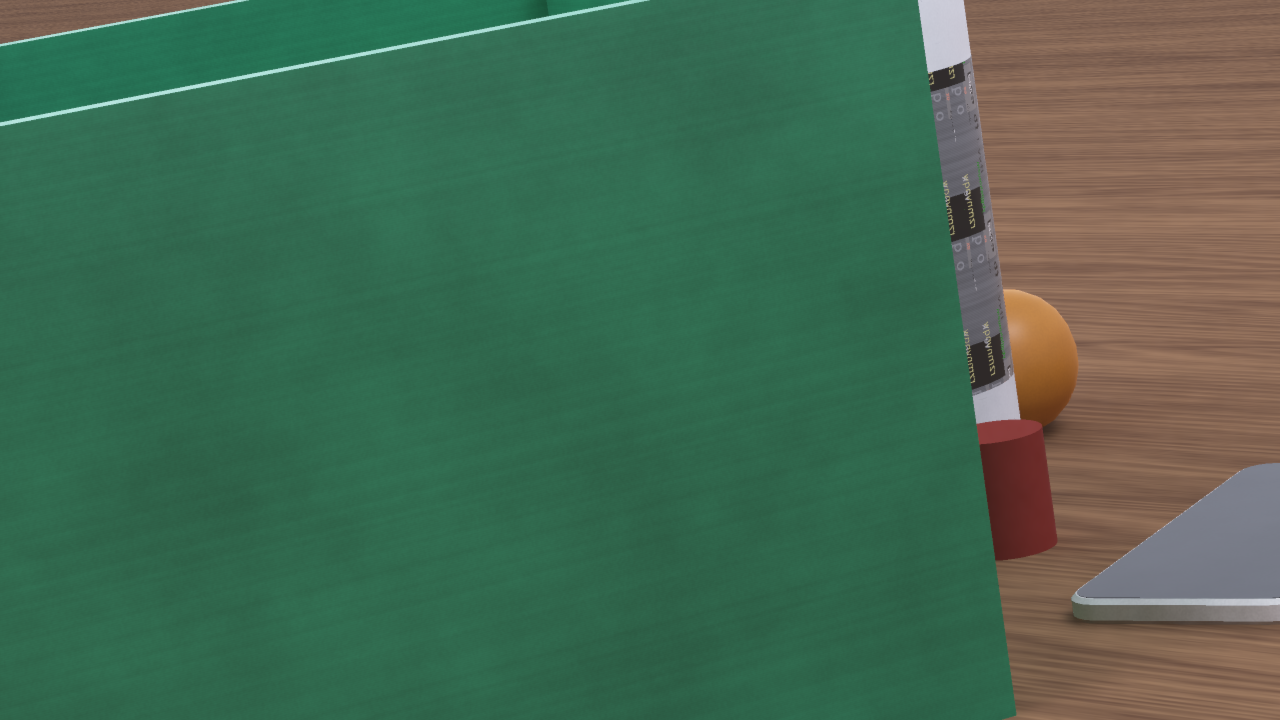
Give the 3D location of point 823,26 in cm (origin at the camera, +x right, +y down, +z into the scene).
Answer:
(5.0, -9.0, 98.0)

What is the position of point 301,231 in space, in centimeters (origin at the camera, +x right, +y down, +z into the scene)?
(-8.7, -3.3, 92.7)

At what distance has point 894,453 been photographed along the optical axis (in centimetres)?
100.3

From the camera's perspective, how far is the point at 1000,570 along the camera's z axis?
1.186m

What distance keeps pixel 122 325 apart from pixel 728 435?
0.173 meters

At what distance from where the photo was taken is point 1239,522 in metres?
1.168

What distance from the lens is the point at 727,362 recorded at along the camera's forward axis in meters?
0.980

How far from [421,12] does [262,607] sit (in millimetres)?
320

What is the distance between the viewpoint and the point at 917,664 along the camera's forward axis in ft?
3.326

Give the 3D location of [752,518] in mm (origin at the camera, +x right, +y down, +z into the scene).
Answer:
(31, 43, 988)

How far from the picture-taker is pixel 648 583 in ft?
3.207

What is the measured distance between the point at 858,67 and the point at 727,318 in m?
0.078

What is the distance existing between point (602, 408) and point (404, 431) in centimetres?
5.6

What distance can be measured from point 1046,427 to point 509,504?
1.520 ft

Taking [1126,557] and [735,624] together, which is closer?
[735,624]

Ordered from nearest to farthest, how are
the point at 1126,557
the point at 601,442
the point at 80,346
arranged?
1. the point at 80,346
2. the point at 601,442
3. the point at 1126,557

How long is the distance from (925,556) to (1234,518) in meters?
0.198

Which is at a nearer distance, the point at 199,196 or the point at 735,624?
the point at 199,196

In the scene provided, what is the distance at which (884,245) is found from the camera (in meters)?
0.995

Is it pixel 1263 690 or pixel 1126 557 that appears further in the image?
pixel 1126 557

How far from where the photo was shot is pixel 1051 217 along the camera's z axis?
1.848 metres

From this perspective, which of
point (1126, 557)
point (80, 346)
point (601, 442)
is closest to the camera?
point (80, 346)

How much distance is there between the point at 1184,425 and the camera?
53.12 inches
